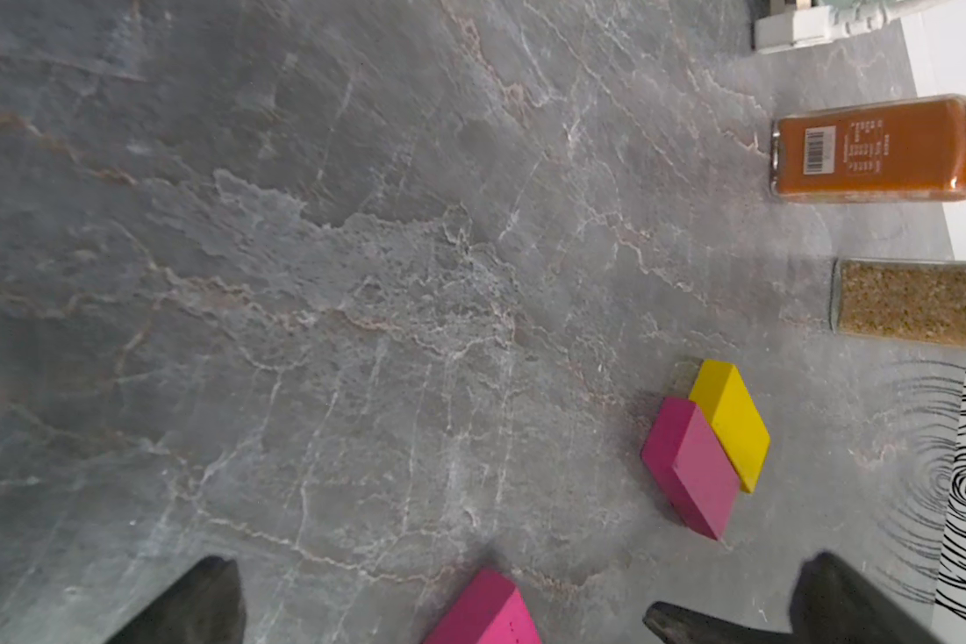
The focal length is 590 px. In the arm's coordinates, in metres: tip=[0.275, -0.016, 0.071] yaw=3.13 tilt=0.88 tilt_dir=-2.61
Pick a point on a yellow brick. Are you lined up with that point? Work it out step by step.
Yellow brick: pixel (721, 391)
Going straight down, the gripper lands at: (317, 463)
Gap right in the image ≈ 0.179 m
Gap up in the image ≈ -0.018 m, after correcting for the viewing angle (in raw pixels, the point is above the landing spot)
Image right, in the arm's axes = (cos(yaw), sin(yaw)) = (cos(3.13), sin(3.13)) = (-1.000, 0.012)
Image up, in the arm's axes = (-sin(yaw), cos(yaw)) = (-0.012, -1.000)
Move = gap right * image right + gap up * image up = 0.179 * (-1.000, 0.012) + (-0.018) * (-0.012, -1.000) = (-0.179, 0.020) m
Target = tip + move = (0.275, -0.016) + (-0.179, 0.020) = (0.096, 0.004) m
Length of the move = sqrt((-0.179)^2 + 0.020^2) = 0.180 m
Lined up (within 0.02 m)? 0.180 >= 0.02, so no
